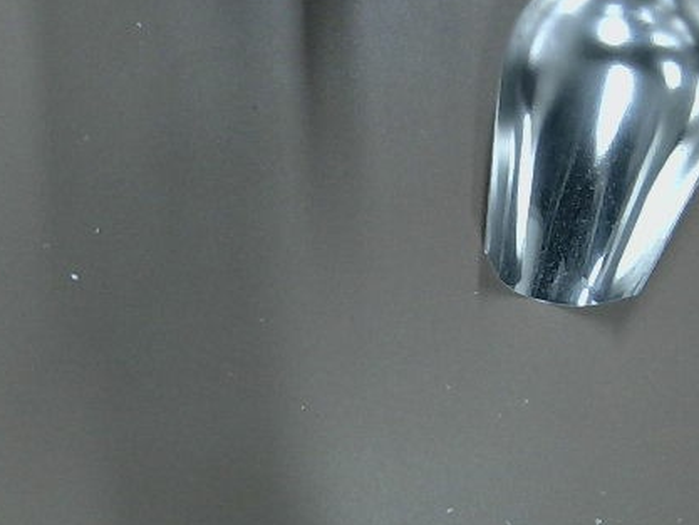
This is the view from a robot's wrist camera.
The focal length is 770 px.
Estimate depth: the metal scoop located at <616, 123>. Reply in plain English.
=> Roughly 32.2 cm.
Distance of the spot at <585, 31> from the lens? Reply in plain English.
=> Around 32.0 cm.
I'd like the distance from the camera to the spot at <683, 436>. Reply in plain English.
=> Approximately 34.4 cm.
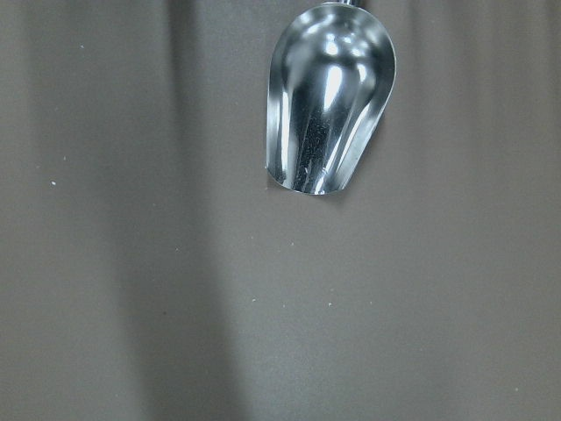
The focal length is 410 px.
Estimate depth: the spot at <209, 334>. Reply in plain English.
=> Roughly 35.7 cm.
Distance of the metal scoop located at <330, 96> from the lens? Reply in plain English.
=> Around 31.9 cm.
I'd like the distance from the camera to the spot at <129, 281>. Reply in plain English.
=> Approximately 35.2 cm.
